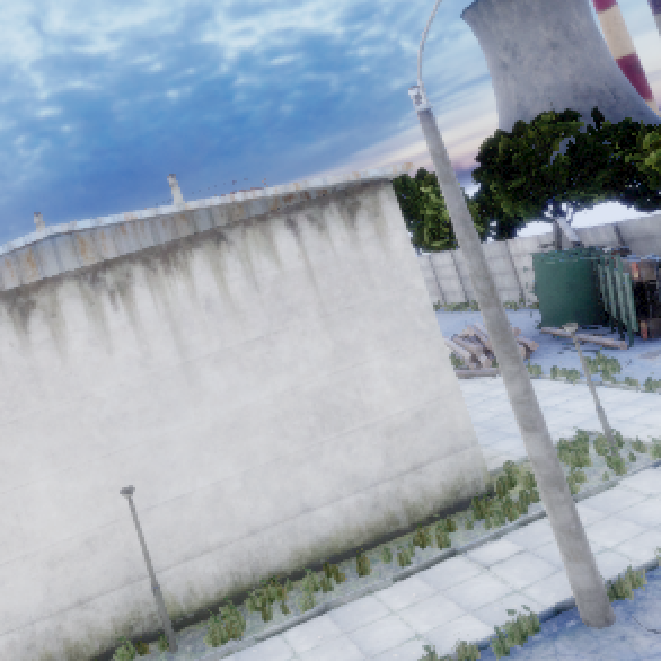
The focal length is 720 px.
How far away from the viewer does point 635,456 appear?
19001mm

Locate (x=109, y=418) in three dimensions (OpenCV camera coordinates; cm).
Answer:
(-486, 190, 1559)

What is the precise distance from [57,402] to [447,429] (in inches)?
360

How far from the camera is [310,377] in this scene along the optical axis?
1726cm

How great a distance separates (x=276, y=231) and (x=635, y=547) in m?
9.18

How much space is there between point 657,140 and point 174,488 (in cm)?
2784

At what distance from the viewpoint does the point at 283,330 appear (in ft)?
55.8

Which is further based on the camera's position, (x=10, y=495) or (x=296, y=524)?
(x=296, y=524)

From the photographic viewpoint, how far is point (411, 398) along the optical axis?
18168 millimetres

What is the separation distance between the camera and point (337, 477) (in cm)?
1751

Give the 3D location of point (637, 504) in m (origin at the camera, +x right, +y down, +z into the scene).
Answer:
(5.97, 3.33, 16.83)

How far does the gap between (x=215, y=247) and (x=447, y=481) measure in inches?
305

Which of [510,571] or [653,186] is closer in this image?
[510,571]

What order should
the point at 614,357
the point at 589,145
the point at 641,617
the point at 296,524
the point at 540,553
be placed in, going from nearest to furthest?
1. the point at 641,617
2. the point at 540,553
3. the point at 296,524
4. the point at 614,357
5. the point at 589,145

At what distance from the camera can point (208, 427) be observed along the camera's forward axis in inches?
646

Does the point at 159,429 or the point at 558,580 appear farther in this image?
the point at 159,429

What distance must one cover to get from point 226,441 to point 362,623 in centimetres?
442

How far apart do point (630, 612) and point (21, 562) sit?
1111cm

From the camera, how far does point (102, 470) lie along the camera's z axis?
51.1ft

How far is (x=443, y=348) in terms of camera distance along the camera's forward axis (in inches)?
727

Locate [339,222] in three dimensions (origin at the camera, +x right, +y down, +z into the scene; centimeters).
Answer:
(14, -264, 1748)

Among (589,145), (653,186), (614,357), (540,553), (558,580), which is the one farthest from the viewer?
(589,145)

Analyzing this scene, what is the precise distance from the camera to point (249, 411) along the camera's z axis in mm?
16733
